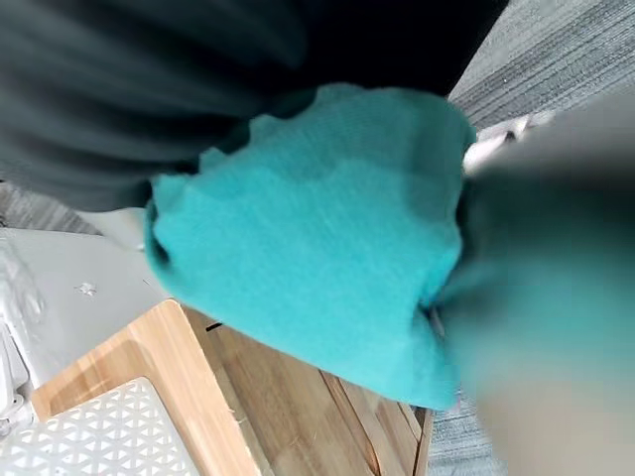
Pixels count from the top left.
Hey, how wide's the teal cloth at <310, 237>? 2.8 inches
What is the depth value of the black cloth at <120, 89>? Somewhere near 1.8 inches.
